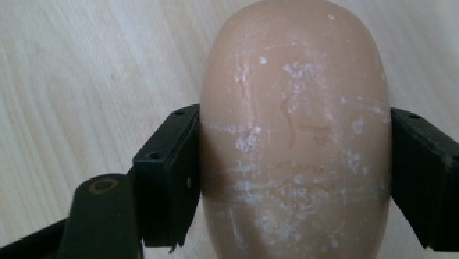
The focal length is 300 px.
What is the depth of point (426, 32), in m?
0.132
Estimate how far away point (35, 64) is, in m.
0.129
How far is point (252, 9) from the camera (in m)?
0.084
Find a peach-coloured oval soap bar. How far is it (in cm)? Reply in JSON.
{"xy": [296, 134], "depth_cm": 7.2}
